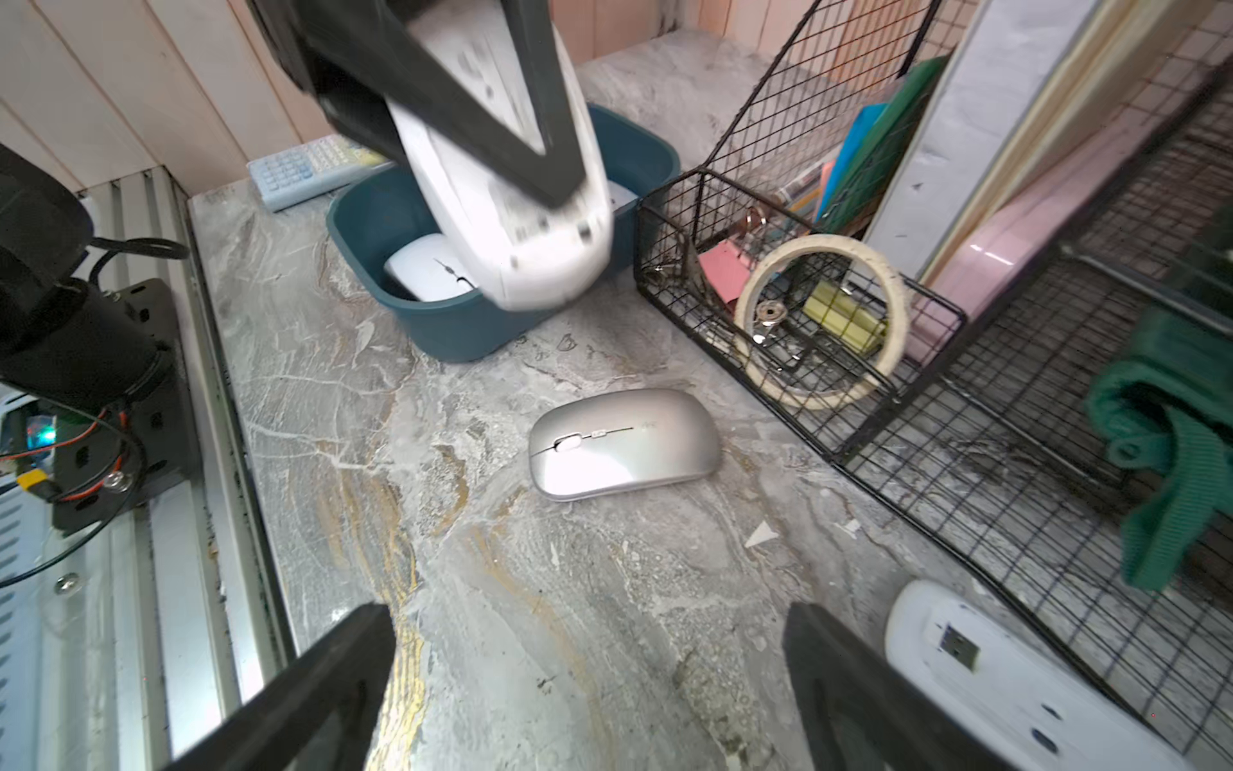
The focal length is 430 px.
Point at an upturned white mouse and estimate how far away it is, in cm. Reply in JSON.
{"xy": [1002, 675], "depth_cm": 17.6}
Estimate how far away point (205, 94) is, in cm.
46.0
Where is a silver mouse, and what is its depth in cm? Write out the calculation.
Location: (625, 443)
Endpoints: (528, 457), (715, 425)
Span in pixels = √((715 − 528)² + (457 − 425)²) = 190 px
True span ≈ 11.1 cm
Distance from the camera = focal length × true span ÷ span in pixels = 430 × 11.1 ÷ 190 = 25.1 cm
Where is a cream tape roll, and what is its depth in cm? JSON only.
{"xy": [819, 242], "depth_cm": 24.5}
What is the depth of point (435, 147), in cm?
11.7
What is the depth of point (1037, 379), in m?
0.282
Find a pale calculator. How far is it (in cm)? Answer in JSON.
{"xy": [301, 166], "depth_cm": 43.8}
